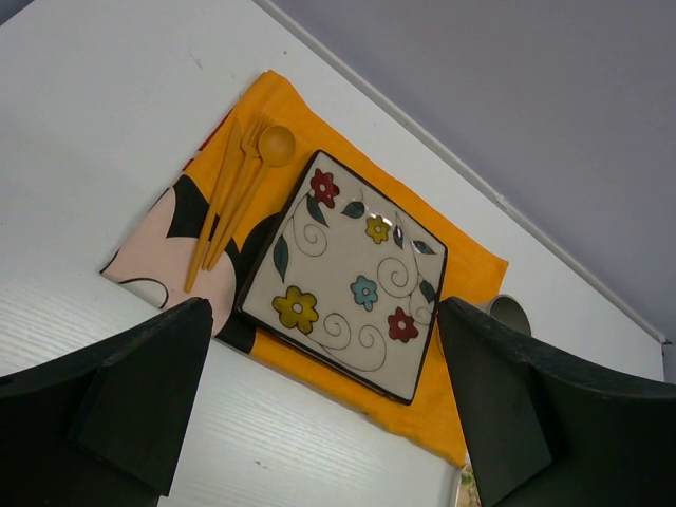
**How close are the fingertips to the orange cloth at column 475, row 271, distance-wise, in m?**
0.450 metres.

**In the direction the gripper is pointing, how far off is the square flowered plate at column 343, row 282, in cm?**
17.1 centimetres.

